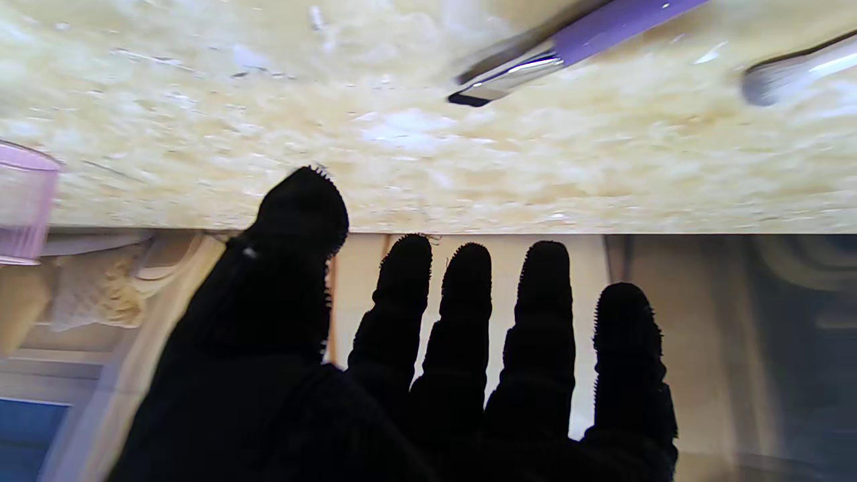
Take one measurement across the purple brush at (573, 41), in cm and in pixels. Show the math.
Actual size ≈ 1.5 cm
Opposite edges: (566, 26), (582, 60)
Size in pixels = √((582 − 566)² + (60 − 26)²) = 38 px
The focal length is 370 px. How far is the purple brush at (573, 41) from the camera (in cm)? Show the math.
Depth = focal length × actual size ÷ size in pixels = 370 × 1.5 ÷ 38 = 14.6 cm
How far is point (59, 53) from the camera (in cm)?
19.1
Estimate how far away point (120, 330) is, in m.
0.588
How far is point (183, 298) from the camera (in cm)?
58.6
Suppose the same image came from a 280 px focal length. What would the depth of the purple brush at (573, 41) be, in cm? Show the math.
Depth = focal length × actual size ÷ size in pixels = 280 × 1.5 ÷ 38 = 11.1 cm
